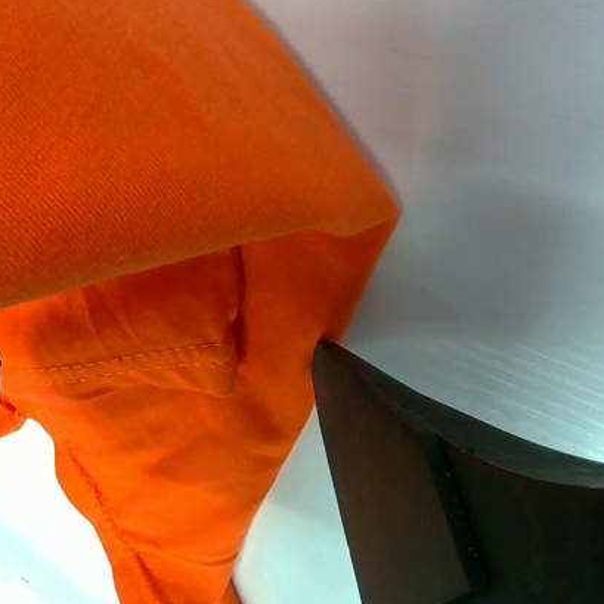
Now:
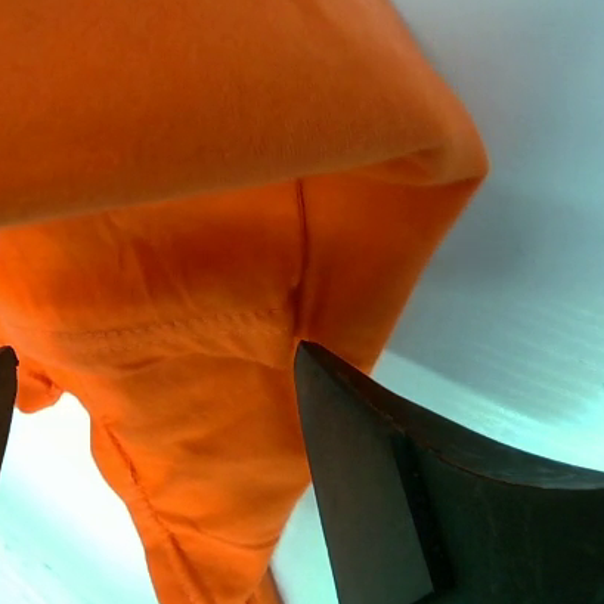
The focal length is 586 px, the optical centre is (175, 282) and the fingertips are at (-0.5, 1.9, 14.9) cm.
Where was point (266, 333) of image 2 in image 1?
[210, 365]
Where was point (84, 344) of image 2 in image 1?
[40, 378]
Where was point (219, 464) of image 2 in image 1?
[175, 486]
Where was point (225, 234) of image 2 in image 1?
[165, 273]
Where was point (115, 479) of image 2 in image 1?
[81, 500]
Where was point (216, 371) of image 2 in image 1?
[165, 400]
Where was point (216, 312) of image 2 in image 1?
[160, 346]
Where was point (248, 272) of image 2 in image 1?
[187, 308]
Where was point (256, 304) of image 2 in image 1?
[197, 338]
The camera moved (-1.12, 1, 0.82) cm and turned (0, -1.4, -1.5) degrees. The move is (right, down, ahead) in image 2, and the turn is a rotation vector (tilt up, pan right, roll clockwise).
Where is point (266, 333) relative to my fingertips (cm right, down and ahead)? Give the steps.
Match in image 1: (210, 365)
Lens distortion: small
Without the rotation = (210, 365) rotated by (0, 1.4, 1.5) degrees = (222, 366)
Parallax in x = 222 - 266 = -44 px
Pixels from centre = 222 - 175 = 47 px
Depth = (focal length × move right - pixels from centre × move ahead) / parallax = (586 × (-1.12) - 47 × 0.82) / (-44) = (-656.32 - 38.54) / (-44) = -694.86 / (-44) = 15.8 cm
Right of the camera = (x - centre x) × depth / focal length = (266 - 175) × 15.8 / 586 = 2.5 cm
Down from the camera = (y - centre y) × depth / focal length = (333 - 282) × 15.8 / 586 = 1.4 cm
Offset = (right, down, depth) - fingertips = (2.5, 1.4, 15.8) - (-0.5, 1.9, 14.9) = (3.0, -0.5, 0.9) cm
If I closed now, would that point be between the fingertips? maybe
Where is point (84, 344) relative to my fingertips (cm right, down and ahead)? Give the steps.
Match in image 1: (40, 378)
Lens distortion: small
Without the rotation = (40, 378) rotated by (0, 1.4, 1.5) degrees = (53, 374)
Parallax in x = 53 - 84 = -31 px
Pixels from centre = 53 - 175 = -122 px
Depth = (focal length × move right - pixels from centre × move ahead) / parallax = (586 × (-1.12) - (-122) × 0.82) / (-31) = (-656.32 - (-100.04)) / (-31) = -556.28 / (-31) = 17.9 cm
Right of the camera = (x - centre x) × depth / focal length = (84 - 175) × 17.9 / 586 = -2.8 cm
Down from the camera = (y - centre y) × depth / focal length = (344 - 282) × 17.9 / 586 = 1.9 cm
Offset = (right, down, depth) - fingertips = (-2.8, 1.9, 17.9) - (-0.5, 1.9, 14.9) = (-2.3, 0.0, 3.0) cm
If I closed now, would that point be between the fingertips? no
